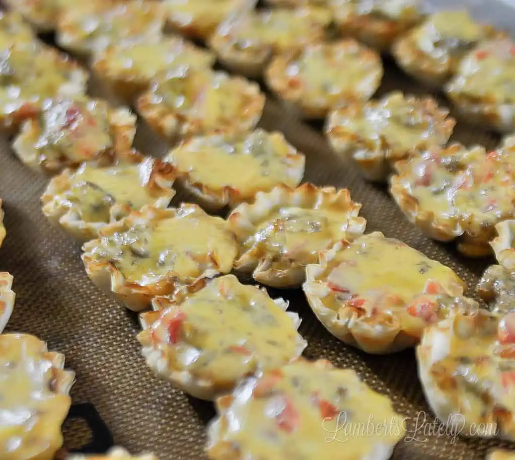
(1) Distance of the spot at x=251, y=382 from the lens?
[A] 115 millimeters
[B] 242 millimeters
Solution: B
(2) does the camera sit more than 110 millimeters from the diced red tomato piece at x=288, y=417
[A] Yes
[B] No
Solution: A
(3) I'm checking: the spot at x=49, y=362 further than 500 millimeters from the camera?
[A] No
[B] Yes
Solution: A
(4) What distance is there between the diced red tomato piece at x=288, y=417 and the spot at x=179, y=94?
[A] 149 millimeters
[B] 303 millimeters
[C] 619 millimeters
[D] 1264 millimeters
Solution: A
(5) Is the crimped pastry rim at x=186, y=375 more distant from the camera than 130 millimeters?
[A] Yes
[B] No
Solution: A
